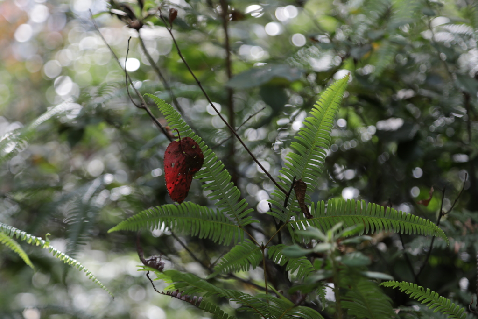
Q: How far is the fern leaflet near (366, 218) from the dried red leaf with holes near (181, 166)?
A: around 0.194m
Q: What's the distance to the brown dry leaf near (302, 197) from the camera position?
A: around 0.390m
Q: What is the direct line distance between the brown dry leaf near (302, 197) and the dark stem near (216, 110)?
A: around 0.132m
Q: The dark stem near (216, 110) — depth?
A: around 0.428m
